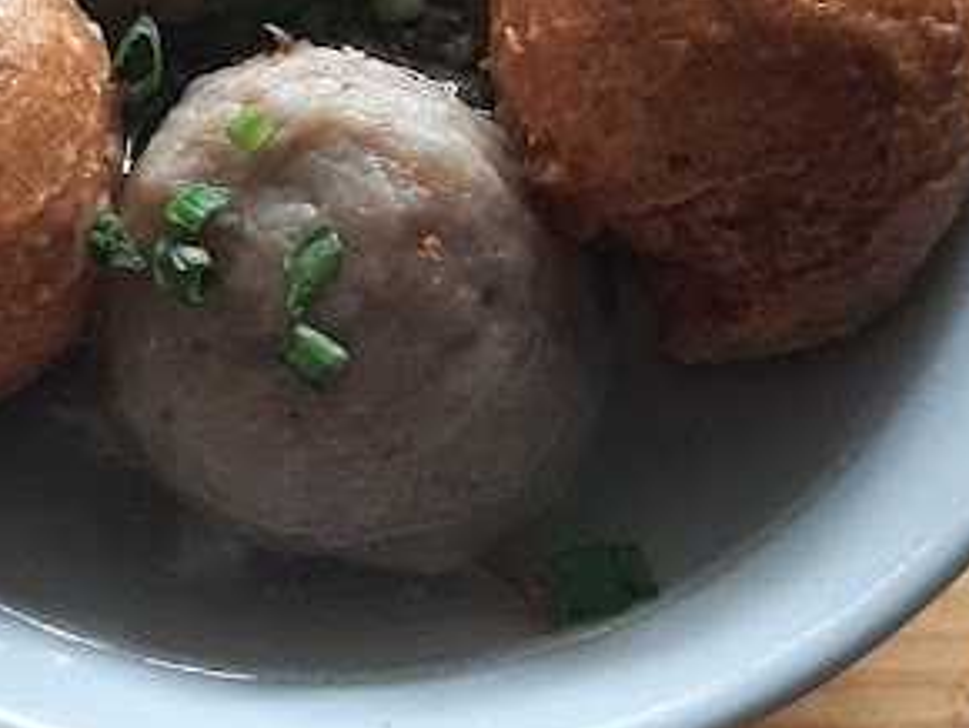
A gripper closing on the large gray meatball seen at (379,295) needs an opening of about 0.059 m.
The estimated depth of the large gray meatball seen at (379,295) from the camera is 0.536 m.
